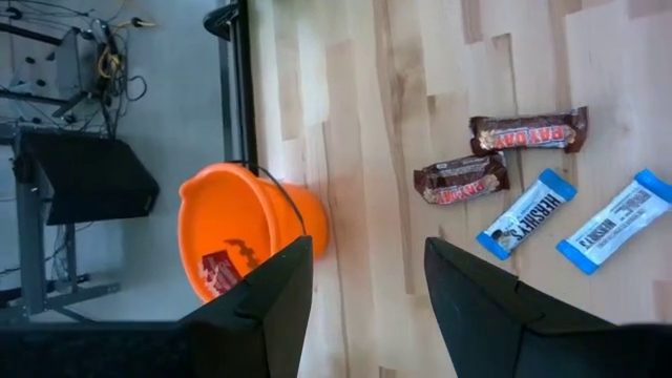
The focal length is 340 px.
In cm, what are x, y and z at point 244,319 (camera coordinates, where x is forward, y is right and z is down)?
(5.8, -1.6, 2.2)

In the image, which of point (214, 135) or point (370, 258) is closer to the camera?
point (370, 258)

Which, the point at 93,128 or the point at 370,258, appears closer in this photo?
the point at 370,258

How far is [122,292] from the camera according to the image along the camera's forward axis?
261.1cm

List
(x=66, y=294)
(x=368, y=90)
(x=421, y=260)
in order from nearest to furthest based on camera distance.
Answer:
(x=421, y=260) < (x=368, y=90) < (x=66, y=294)

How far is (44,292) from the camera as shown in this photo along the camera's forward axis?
224.6 cm

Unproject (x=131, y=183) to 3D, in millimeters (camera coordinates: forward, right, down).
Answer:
(2131, -1308, -58)

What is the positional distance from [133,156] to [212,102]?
902 mm

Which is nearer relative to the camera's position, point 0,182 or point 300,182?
point 300,182

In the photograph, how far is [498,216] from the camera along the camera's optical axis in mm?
340

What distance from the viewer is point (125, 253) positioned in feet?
8.388

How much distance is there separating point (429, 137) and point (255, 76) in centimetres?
29.8

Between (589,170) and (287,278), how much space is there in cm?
32.4

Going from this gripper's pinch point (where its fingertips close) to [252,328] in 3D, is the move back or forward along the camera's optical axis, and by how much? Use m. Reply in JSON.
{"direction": "back", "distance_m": 0.055}

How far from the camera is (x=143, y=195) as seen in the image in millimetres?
2182

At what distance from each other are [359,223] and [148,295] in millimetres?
2502

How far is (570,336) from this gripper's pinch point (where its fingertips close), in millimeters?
65

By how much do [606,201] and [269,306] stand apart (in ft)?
1.098

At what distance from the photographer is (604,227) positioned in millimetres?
283

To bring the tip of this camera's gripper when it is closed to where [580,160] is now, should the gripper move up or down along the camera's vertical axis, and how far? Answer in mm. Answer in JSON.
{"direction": "up", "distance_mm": 48}

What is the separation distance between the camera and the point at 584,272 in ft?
0.972

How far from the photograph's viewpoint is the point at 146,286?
2412 millimetres

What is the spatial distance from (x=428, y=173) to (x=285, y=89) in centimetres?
25.4

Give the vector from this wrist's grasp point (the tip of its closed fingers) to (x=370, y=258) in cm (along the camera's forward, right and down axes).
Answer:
(31.4, 2.9, 6.4)

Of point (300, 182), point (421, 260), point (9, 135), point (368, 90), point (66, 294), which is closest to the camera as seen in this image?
point (421, 260)

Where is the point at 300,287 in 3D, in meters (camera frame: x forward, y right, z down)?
(0.084, -0.009, 0.023)

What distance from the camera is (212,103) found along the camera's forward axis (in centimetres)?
192.0
